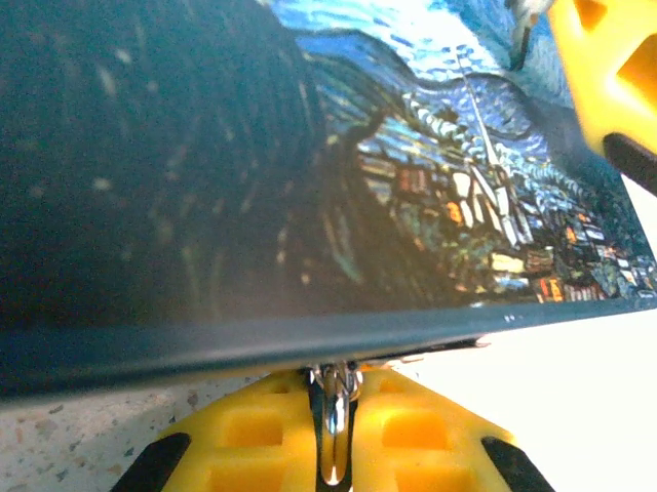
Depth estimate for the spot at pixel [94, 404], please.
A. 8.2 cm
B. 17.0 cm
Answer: A
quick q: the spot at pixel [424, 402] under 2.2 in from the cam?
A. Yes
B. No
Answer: B
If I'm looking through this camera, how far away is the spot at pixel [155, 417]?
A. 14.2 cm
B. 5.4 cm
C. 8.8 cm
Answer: C
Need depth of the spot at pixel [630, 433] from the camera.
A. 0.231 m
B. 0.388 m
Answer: A
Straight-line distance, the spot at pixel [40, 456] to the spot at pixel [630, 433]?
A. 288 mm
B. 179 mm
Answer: A
